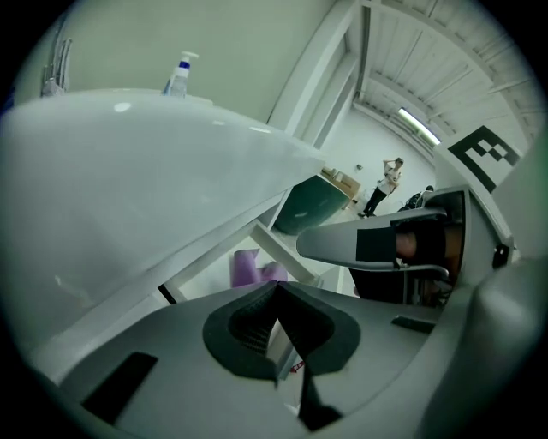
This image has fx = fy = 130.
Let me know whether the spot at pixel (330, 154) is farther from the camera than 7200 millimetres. no
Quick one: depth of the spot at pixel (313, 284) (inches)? 11.8 inches
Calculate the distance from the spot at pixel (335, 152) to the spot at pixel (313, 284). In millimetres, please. 4012 millimetres
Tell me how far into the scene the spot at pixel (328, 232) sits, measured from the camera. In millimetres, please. 85 millimetres
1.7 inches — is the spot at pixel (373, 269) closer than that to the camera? no
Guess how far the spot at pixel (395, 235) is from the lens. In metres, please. 0.054 metres
